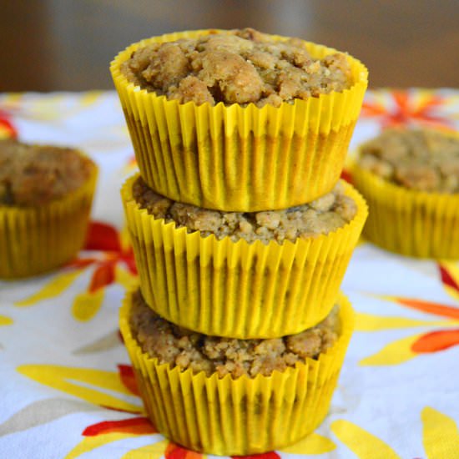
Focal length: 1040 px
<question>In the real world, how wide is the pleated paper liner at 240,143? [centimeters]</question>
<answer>I'd estimate 5.8 centimeters.</answer>
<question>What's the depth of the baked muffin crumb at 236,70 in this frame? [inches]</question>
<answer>Approximately 10.9 inches.</answer>
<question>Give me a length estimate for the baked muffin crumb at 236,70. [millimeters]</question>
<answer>About 62 millimeters, I think.</answer>
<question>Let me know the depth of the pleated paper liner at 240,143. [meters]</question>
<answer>The camera is 0.277 meters from the pleated paper liner at 240,143.</answer>
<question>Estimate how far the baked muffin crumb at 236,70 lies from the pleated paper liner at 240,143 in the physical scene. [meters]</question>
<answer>I get 0.020 meters.</answer>
